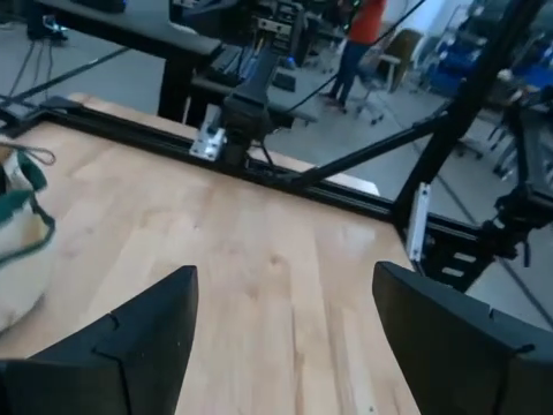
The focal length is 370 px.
1. what depth is pixel <372, 81> at
Answer in mm.
About 4625 millimeters
2. Is pixel <86, 156> more distant from the camera than 470 millimeters? (Y/N)
Y
3. Can you measure pixel <7, 43> to pixel <86, 156> in mm?
About 3649 millimeters
4. what is distance of pixel <418, 30> to the camera
Answer in mm.
About 4641 millimeters
5. I want to know how far pixel <383, 338> is from pixel <4, 163>. Answer in mm.
About 476 millimeters
6. When you look at this picture and think about how far things are from the camera, which would you say is nearer, pixel <383, 338> or pixel <7, 43>?
Pixel <383, 338>
